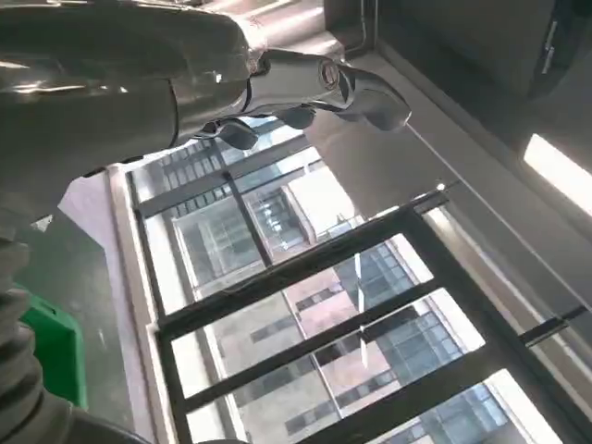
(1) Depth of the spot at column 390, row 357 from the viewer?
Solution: About 253 cm
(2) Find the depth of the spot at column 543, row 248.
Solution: About 243 cm
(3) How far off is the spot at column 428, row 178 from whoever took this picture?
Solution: About 307 cm
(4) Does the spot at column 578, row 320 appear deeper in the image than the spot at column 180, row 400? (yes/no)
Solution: No
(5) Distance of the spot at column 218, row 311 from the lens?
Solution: About 291 cm
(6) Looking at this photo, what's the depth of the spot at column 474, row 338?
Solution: About 246 cm
